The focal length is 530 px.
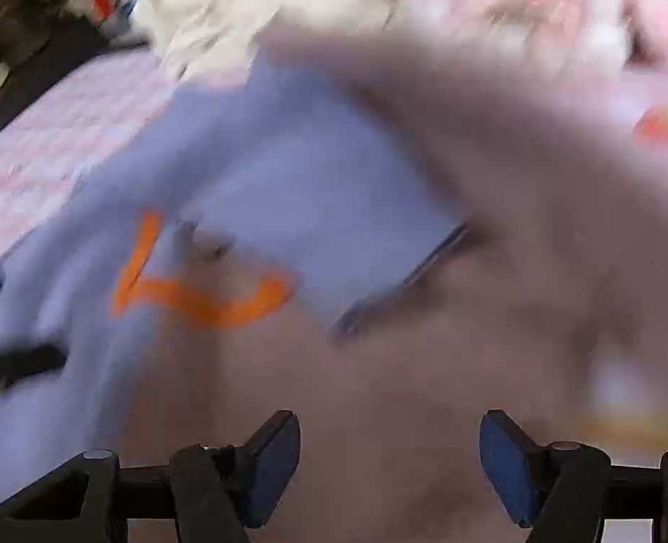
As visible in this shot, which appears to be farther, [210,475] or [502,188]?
[502,188]

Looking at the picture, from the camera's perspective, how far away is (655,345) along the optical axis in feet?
0.61

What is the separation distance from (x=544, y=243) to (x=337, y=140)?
120 millimetres

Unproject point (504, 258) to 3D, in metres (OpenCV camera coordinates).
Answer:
(0.078, -0.006, 0.236)

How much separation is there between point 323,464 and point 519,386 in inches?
3.19

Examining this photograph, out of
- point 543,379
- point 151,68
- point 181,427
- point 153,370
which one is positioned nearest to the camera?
point 543,379

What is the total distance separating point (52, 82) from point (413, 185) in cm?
66.7

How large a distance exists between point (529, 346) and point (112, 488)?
0.564ft

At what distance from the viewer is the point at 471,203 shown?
0.869ft

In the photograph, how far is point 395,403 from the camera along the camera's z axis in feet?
0.67

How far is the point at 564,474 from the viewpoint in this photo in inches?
3.08

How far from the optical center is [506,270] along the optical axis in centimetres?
23.2

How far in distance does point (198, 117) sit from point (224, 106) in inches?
0.70

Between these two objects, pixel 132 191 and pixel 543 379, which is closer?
pixel 543 379

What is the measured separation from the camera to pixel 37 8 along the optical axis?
655mm

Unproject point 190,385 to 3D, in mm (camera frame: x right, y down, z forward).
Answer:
(-65, 50, 230)

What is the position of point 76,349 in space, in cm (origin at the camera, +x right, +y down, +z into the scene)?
(-14.1, 4.0, 26.4)

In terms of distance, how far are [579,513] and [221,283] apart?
22.2 centimetres

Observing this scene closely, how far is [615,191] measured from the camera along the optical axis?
246 mm

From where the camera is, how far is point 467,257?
24.3cm

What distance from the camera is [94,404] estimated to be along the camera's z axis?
0.24m

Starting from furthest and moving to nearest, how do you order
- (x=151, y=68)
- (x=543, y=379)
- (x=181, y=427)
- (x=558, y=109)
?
(x=151, y=68), (x=558, y=109), (x=181, y=427), (x=543, y=379)

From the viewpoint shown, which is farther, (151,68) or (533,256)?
(151,68)
